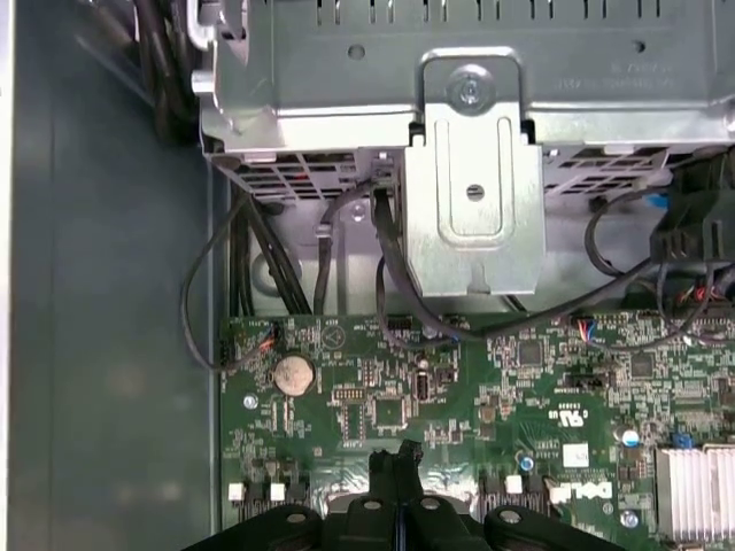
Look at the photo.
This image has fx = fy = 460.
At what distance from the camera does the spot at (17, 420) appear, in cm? Approx. 11.0cm
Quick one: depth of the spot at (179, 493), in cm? Approx. 19.7cm
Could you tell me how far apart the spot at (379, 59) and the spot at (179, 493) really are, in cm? Approx. 19.6cm
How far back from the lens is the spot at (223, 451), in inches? Approx. 9.5in
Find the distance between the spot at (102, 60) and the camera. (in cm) Approx. 14.7cm
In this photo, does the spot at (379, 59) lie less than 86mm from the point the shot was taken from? No
